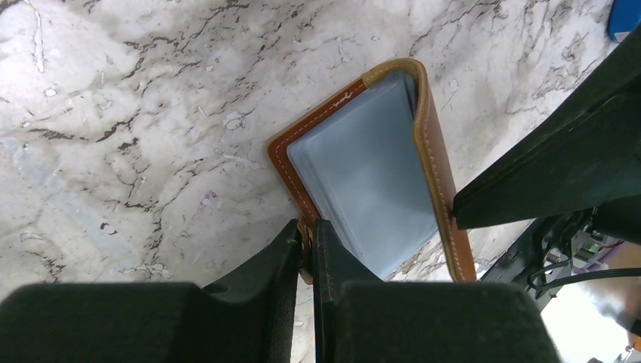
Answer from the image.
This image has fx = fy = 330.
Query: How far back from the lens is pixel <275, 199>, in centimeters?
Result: 15.1
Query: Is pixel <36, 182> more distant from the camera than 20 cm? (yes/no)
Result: No
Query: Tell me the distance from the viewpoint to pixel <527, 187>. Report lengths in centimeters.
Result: 10.7
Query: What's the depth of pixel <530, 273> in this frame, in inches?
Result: 12.2
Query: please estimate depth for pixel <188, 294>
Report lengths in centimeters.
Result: 3.3
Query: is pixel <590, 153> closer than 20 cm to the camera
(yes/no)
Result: Yes
